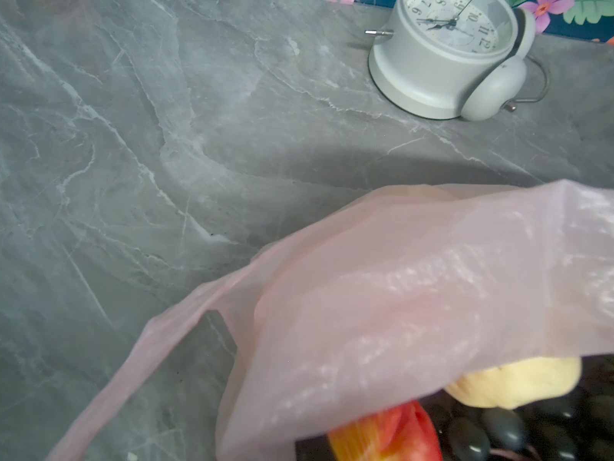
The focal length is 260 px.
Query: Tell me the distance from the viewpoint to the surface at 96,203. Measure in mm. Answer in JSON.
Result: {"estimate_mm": 179}
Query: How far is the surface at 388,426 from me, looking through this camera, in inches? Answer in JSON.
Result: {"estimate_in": 3.9}
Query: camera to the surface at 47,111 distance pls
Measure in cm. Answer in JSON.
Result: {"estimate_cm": 20.0}
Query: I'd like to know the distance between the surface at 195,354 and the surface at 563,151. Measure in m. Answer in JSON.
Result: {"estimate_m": 0.358}
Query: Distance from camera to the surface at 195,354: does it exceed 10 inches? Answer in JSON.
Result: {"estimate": false}
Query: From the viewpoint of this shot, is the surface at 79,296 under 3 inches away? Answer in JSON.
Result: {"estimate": false}
